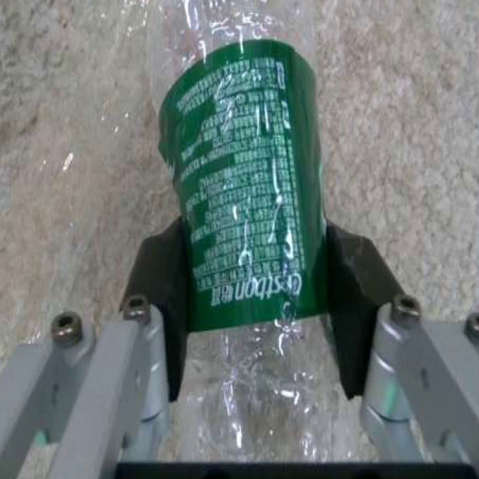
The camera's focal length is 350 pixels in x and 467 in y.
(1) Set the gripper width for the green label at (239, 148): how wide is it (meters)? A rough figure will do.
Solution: about 0.05 m
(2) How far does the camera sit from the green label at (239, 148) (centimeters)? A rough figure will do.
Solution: about 11 cm
